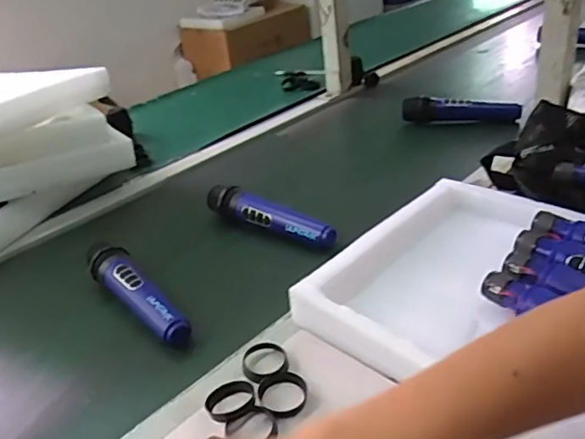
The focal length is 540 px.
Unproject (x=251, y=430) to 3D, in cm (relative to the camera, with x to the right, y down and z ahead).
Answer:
(-3.4, 17.6, 45.2)

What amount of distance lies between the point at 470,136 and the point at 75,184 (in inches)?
26.86

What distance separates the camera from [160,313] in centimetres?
56.3

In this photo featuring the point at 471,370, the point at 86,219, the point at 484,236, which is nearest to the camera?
the point at 471,370

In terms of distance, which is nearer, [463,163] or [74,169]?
[74,169]

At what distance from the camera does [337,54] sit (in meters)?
1.14

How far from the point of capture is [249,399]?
46.7 cm

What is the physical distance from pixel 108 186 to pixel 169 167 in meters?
0.11

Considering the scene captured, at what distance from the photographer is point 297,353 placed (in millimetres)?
517

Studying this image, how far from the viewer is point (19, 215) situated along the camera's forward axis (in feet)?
2.54

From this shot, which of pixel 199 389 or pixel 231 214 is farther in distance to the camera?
pixel 231 214

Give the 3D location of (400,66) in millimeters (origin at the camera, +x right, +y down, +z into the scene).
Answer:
(253, -359, 1268)

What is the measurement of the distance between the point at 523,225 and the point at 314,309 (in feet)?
0.91

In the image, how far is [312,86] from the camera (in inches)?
49.30

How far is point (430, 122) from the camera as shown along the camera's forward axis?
3.252 ft

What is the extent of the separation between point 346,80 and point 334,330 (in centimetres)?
77.5

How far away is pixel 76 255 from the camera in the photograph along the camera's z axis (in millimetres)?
811

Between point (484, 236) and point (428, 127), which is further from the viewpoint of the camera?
point (428, 127)

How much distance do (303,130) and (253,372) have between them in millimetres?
627

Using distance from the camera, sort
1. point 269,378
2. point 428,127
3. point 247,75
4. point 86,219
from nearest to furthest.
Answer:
point 269,378
point 86,219
point 428,127
point 247,75

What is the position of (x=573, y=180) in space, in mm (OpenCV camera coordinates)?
(341, -48, 656)

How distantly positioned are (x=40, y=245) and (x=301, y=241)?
1.298 feet

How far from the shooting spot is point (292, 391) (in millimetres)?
476
